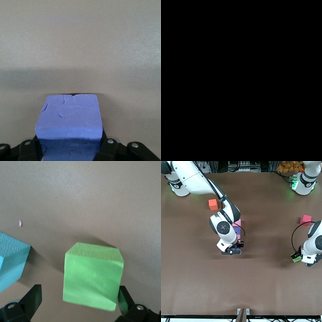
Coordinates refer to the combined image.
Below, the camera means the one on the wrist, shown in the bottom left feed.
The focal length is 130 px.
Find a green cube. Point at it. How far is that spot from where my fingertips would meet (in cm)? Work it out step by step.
Where the fingertips would meet: at (80, 292), depth ~ 16.4 cm
Green cube: at (93, 276), depth ~ 13.4 cm
Ahead = object depth - fingertip depth = 13.4 - 16.4 = -3.0 cm
Right of the fingertips ~ 1.6 cm
Down from the fingertips ~ -2.7 cm
Distance = sqrt(ahead**2 + right**2 + down**2) = sqrt((-3.0)**2 + 1.6**2 + (-2.7)**2) = 4.3 cm
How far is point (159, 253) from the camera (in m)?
0.18
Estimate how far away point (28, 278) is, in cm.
21.5
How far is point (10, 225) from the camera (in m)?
0.20
